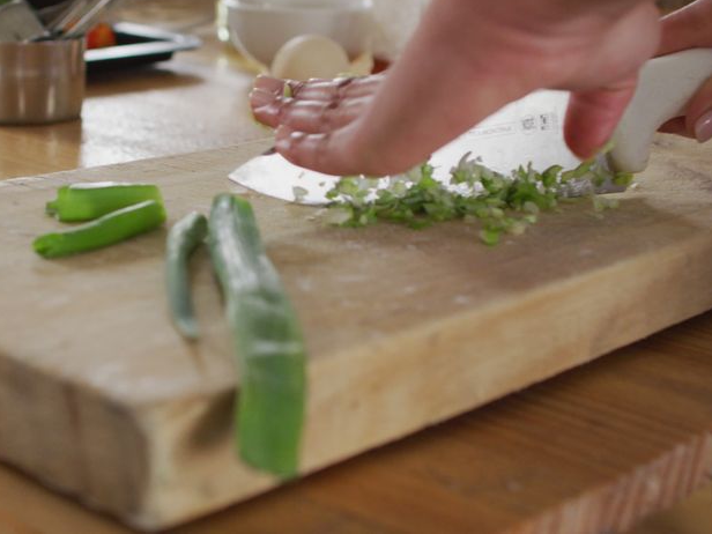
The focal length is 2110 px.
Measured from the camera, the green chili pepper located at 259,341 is 0.96 m away.
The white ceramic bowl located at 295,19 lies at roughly 1.68 m from the camera.
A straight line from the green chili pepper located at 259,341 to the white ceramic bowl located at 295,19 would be 0.75 m long.
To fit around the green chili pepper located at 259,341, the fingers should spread 0.03 m.
